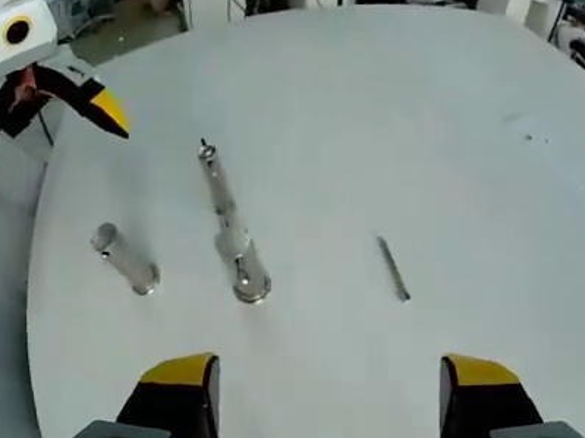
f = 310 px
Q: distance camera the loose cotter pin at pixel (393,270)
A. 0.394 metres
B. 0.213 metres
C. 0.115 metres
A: B.
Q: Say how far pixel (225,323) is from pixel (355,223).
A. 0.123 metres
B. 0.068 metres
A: A.
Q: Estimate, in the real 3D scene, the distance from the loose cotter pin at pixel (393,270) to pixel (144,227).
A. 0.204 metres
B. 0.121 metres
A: A.
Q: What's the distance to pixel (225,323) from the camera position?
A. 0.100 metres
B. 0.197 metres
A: B.
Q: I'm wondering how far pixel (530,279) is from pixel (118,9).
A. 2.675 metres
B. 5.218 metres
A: B.
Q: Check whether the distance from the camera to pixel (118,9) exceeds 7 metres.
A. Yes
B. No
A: B.
